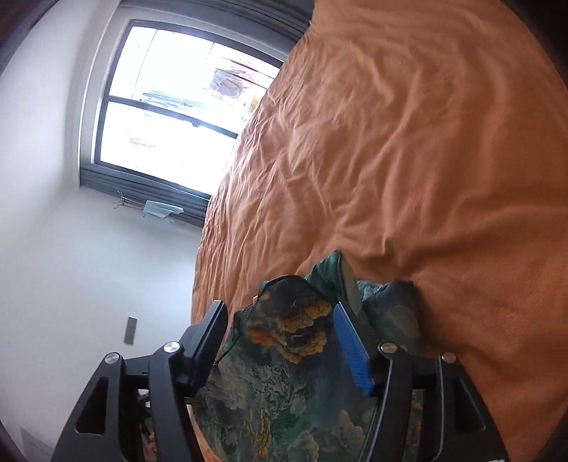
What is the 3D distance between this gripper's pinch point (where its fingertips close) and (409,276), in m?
0.126

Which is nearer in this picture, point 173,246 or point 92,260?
point 92,260

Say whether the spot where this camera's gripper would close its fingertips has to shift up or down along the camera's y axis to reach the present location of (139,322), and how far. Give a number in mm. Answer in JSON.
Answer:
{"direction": "down", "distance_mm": 666}

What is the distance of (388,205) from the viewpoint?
0.208 m

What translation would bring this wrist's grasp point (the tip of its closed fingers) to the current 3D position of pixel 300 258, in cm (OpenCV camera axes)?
(3.5, -1.5, 22.0)

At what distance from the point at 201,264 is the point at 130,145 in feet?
7.322

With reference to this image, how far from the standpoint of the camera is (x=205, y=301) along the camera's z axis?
82.2 cm

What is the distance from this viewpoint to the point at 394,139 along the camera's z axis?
0.687ft

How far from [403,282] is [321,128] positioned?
34.3cm

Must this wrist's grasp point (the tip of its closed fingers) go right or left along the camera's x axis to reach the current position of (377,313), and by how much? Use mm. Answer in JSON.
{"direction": "right", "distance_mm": 84}

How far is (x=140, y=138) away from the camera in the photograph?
2.060 m

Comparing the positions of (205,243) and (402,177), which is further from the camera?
(205,243)

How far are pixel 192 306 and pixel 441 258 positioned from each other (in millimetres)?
1111

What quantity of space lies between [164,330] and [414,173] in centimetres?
211.2

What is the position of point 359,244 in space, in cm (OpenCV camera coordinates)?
(9.5, -0.2, 23.9)

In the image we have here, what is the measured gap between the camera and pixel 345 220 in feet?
0.898

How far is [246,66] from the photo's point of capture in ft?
5.978

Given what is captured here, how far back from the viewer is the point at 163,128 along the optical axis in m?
2.060

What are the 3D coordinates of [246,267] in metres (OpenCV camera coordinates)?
(-0.073, 0.051, 0.508)

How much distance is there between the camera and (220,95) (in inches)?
81.33

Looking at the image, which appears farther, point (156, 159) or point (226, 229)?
point (156, 159)

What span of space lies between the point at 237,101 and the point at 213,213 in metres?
1.857

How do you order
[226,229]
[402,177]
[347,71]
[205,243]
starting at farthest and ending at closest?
[205,243], [226,229], [347,71], [402,177]

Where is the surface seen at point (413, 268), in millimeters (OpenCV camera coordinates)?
(122, 20, 168)

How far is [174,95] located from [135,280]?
2142 mm

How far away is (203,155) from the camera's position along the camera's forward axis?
2454 millimetres

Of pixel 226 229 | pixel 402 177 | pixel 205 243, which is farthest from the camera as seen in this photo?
pixel 205 243
